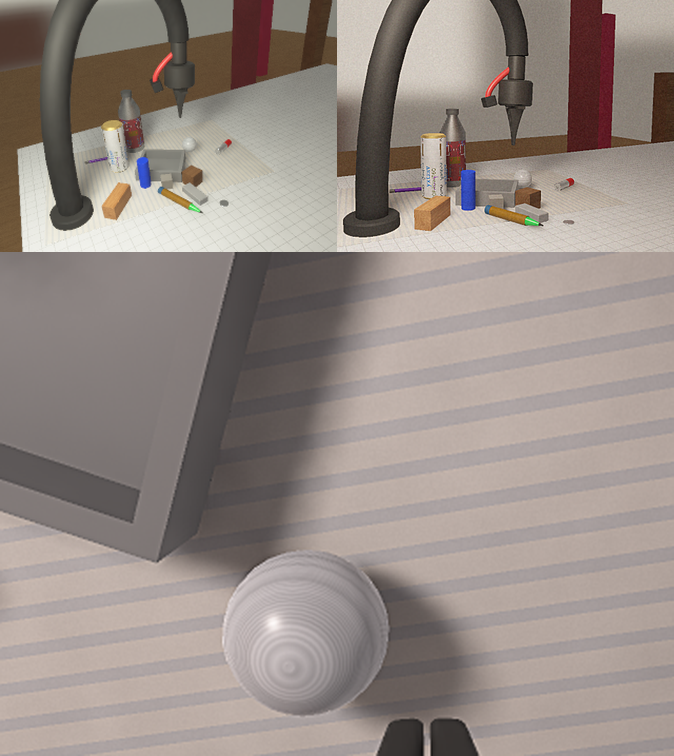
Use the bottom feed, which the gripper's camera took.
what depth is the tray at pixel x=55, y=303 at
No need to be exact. 19 cm
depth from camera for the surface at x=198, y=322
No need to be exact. 16 cm
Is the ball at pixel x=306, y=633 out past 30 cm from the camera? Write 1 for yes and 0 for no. 0
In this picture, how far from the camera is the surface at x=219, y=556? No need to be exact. 20 cm
